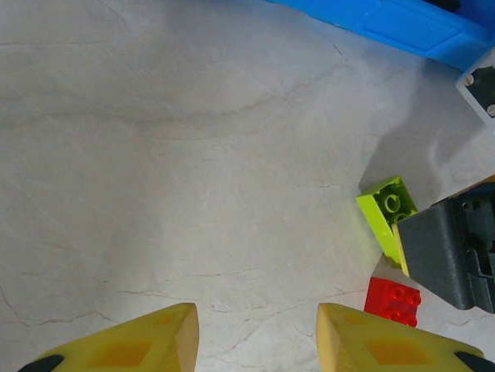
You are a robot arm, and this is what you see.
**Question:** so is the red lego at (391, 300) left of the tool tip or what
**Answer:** no

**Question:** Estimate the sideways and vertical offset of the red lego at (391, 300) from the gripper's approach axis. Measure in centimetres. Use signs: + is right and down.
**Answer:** [9.7, 9.4]

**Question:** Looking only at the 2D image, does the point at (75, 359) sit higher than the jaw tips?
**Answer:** no

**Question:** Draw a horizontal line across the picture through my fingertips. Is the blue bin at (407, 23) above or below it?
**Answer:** above

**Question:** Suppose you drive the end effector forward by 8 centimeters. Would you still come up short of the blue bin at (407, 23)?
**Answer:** yes

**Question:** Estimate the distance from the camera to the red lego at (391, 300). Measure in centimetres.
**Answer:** 23.1

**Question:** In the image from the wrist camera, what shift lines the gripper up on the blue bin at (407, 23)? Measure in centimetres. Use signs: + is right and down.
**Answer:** [10.8, -8.2]

